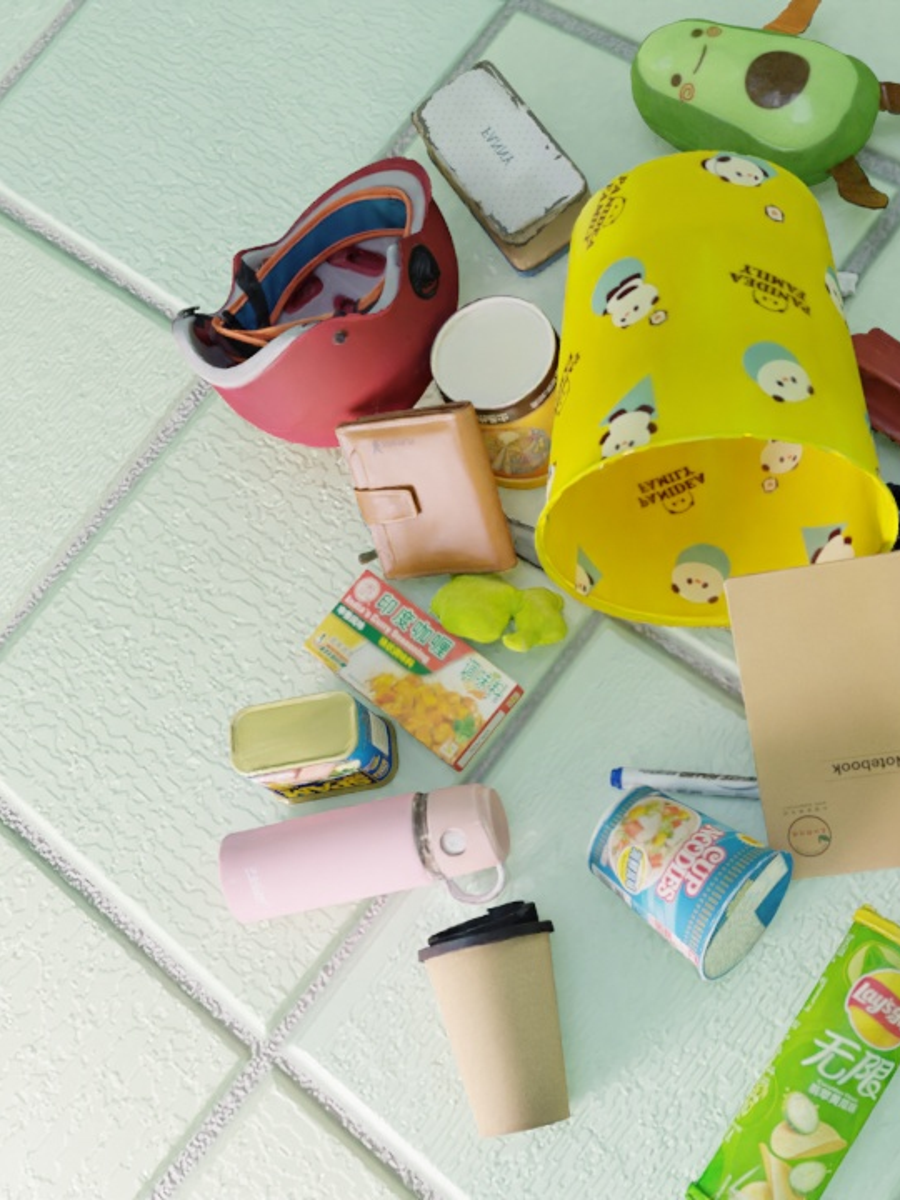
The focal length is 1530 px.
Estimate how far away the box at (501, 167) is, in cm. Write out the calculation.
Opposite edges: (442, 85), (566, 247)
Physical span across the line of sight ≈ 16.5 cm
Span in pixels = √((566 − 442)² + (247 − 85)²) = 204 px
Distance from the camera = focal length × physical span / span in pixels = 1530 × 16.5 / 204 = 123.8 cm
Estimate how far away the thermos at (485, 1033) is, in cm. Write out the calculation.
Opposite edges: (477, 916), (548, 1126)
Physical span across the line of sight ≈ 14.6 cm
Span in pixels = √((548 − 477)² + (1126 − 916)²) = 222 px
Distance from the camera = focal length × physical span / span in pixels = 1530 × 14.6 / 222 = 100.6 cm
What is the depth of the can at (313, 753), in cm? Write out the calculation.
Opposite edges: (232, 764), (396, 733)
Physical span across the line of sight ≈ 12.0 cm
Span in pixels = √((396 − 232)² + (764 − 733)²) = 167 px
Distance from the camera = focal length × physical span / span in pixels = 1530 × 12.0 / 167 = 109.9 cm
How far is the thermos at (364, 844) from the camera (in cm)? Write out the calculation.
Opposite edges: (219, 880), (507, 822)
Physical span across the line of sight ≈ 20.7 cm
Span in pixels = √((507 − 219)² + (880 − 822)²) = 294 px
Distance from the camera = focal length × physical span / span in pixels = 1530 × 20.7 / 294 = 107.7 cm
